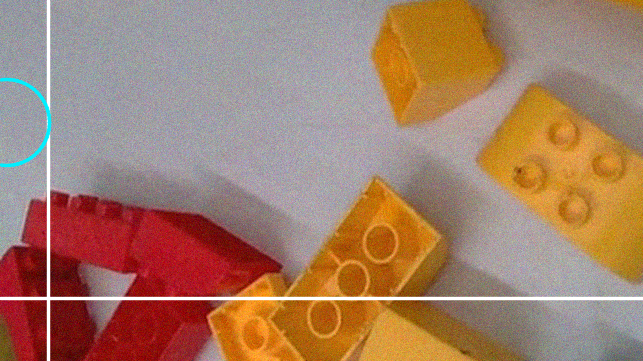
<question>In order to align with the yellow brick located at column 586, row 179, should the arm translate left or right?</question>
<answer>right</answer>
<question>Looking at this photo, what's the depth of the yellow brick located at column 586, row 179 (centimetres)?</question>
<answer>Roughly 21.0 cm from the viewpoint.</answer>
